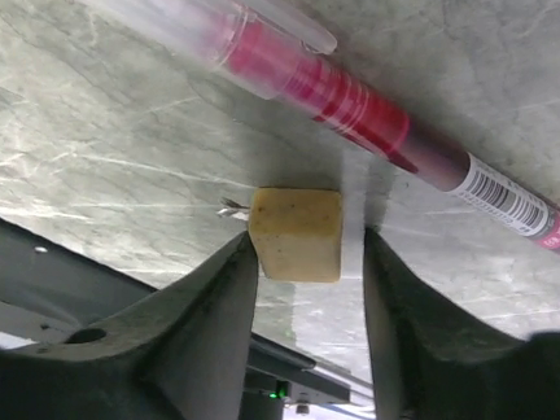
Prompt: Verify: the point at column 132, row 235 has smaller depth from the camera than the tan block at column 297, row 236.
A. No B. Yes
Response: A.

Prompt: Verify: the red pen at column 342, row 105 has smaller depth from the camera than the point at column 143, row 257.
A. No B. Yes
Response: B.

Prompt: Let me check the distance from the tan block at column 297, row 236 to the red pen at column 342, row 105.
A. 3cm B. 2cm C. 1cm D. 4cm
Response: D.

Prompt: Can you tell how far the point at column 543, row 87 is from the camera?
A. 9cm B. 2cm C. 5cm D. 3cm
Response: A.

Prompt: what depth is the point at column 165, row 331 at
A. 5cm B. 8cm
Response: B.

Prompt: Could you estimate how far the point at column 408, row 310 is from the camera?
A. 16cm B. 5cm C. 9cm
Response: C.

Prompt: How far does the point at column 189, row 315 lie from the point of view of this shot?
A. 3cm B. 6cm C. 4cm D. 9cm
Response: D.

Prompt: What distance separates the point at column 545, row 44 from the point at column 408, row 310?
A. 2cm B. 22cm C. 5cm D. 11cm
Response: C.

